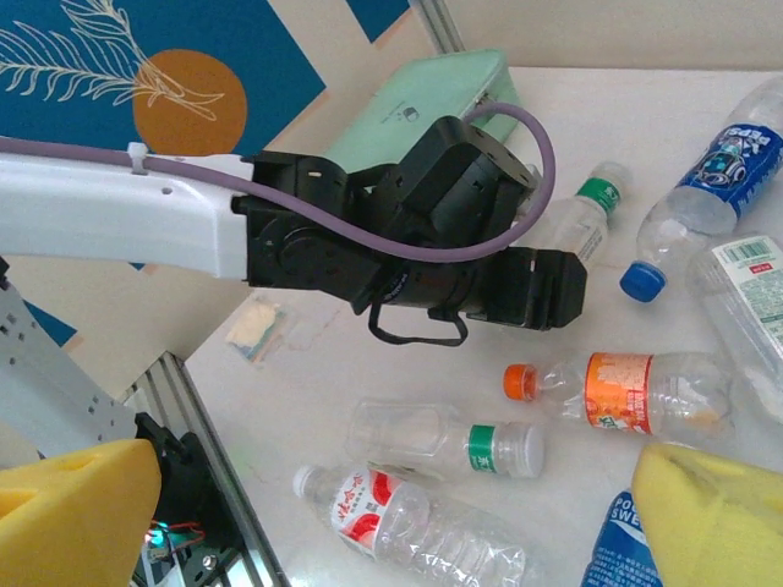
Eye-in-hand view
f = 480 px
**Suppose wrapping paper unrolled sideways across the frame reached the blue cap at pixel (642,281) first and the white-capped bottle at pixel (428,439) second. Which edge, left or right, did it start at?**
right

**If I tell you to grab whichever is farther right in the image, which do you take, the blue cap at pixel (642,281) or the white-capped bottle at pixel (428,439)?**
the blue cap

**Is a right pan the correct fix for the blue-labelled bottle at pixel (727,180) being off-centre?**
yes

